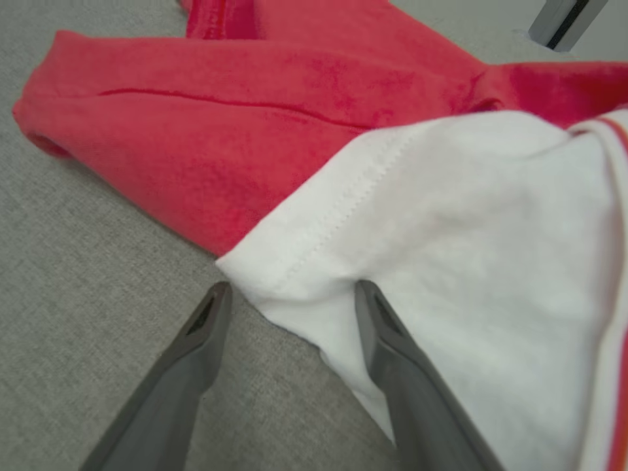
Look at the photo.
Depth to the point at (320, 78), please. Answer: 12 cm
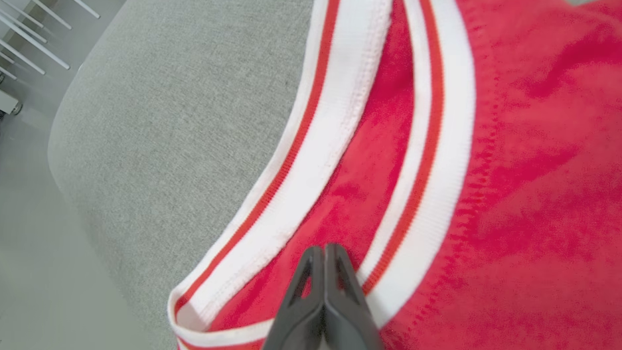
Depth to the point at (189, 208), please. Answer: 16 cm
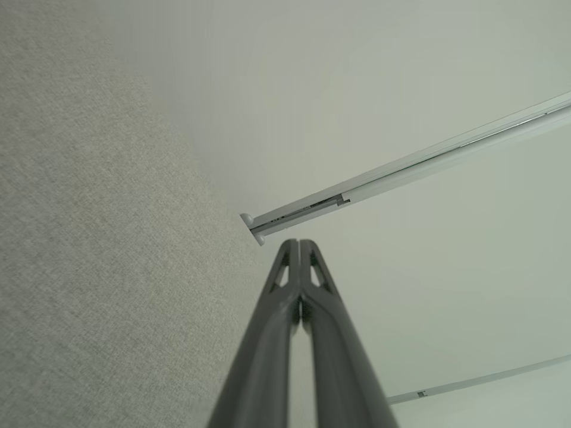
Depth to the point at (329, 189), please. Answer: 70 cm
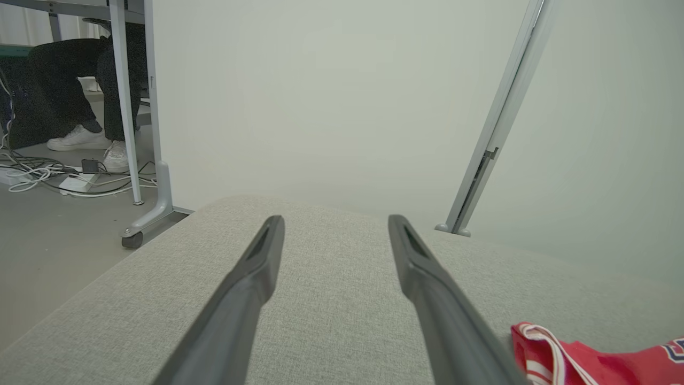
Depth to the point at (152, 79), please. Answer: 77 cm
